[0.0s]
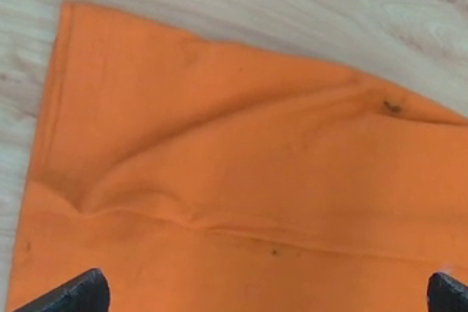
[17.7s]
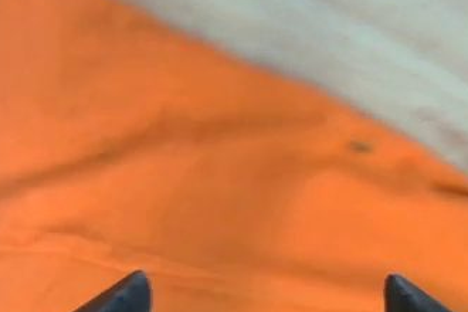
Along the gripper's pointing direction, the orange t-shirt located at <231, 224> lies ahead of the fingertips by 4.8 inches.
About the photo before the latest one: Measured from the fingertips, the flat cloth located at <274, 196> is 7.8 inches away.
